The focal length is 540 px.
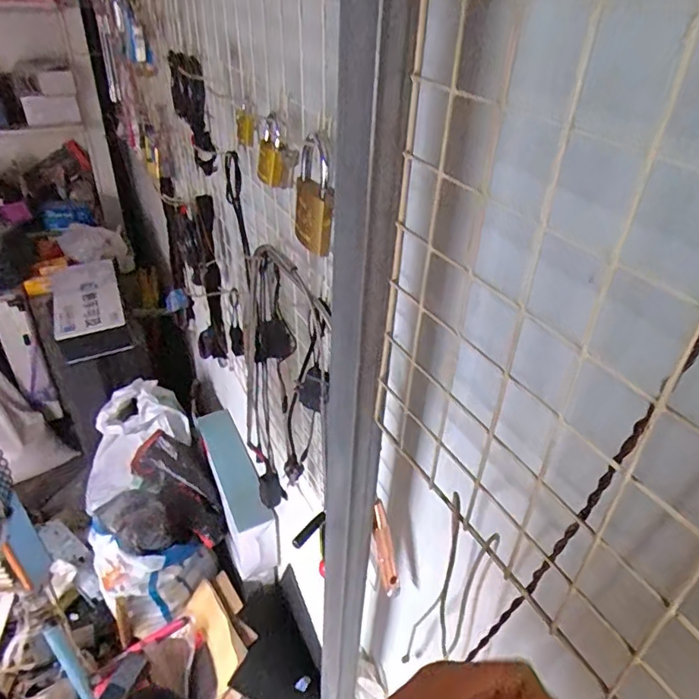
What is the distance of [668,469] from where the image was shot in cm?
32.7

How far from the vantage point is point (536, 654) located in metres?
0.490

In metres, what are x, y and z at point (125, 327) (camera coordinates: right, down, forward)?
(-0.582, -0.058, 1.406)

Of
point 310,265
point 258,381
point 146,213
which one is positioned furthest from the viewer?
point 146,213

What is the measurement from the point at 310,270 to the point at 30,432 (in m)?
1.494

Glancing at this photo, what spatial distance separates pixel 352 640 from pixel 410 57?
2.110 ft

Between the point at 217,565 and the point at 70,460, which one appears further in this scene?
the point at 70,460

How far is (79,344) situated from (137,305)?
33.9cm

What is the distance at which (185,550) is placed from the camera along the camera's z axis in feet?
4.100

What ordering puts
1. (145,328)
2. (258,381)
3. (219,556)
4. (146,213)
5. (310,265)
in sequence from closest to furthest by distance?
1. (310,265)
2. (258,381)
3. (219,556)
4. (145,328)
5. (146,213)

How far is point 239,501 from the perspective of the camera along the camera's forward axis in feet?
4.353

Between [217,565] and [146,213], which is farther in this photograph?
[146,213]

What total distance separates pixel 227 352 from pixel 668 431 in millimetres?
846

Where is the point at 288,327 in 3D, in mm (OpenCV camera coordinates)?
(-80, -29, 707)

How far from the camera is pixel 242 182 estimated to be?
69.3 cm

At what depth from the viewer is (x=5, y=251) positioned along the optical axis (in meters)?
1.814

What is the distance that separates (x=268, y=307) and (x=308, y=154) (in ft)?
0.863

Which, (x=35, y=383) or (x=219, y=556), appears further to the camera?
(x=35, y=383)

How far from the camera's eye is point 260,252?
641mm

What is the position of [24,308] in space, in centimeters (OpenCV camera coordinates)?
(-99.9, -12.7, 166.4)

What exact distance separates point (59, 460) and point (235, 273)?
1.190 metres

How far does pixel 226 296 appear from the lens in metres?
0.967

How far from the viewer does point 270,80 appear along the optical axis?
52.6cm
